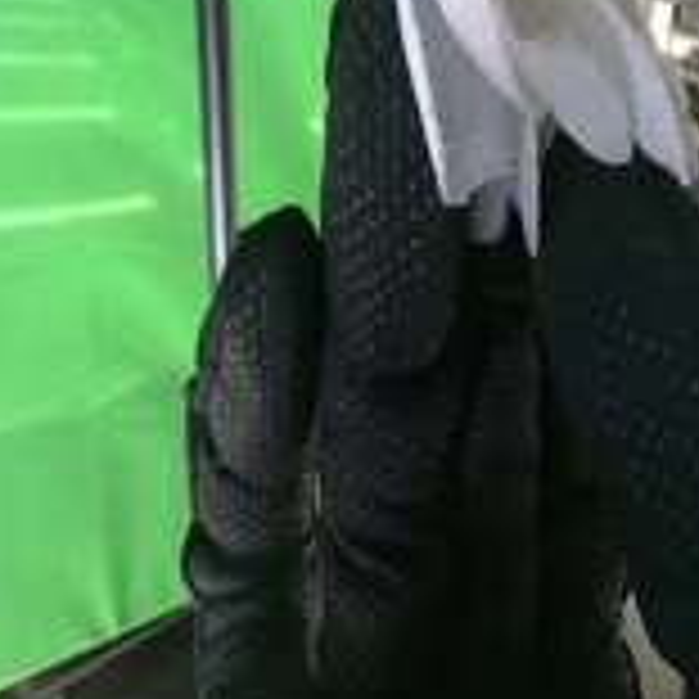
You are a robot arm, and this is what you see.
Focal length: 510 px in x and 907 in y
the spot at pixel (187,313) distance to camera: 122.0cm.
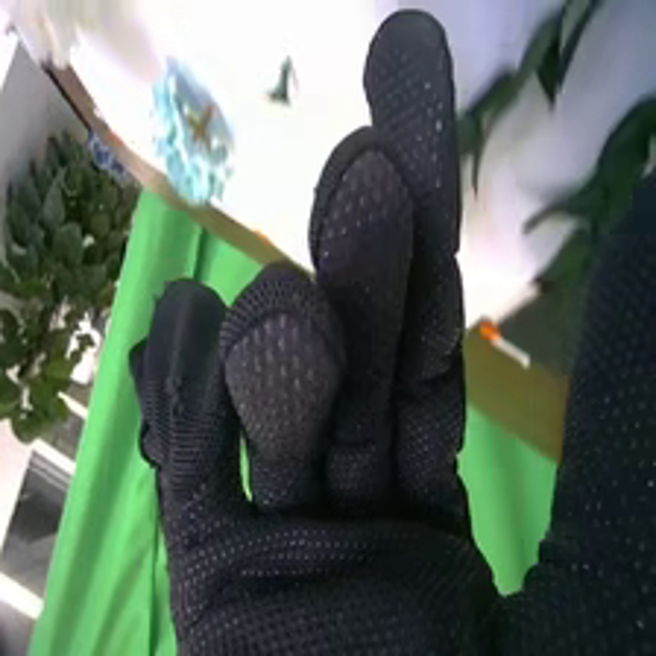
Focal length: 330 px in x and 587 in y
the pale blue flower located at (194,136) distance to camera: 16.8cm.
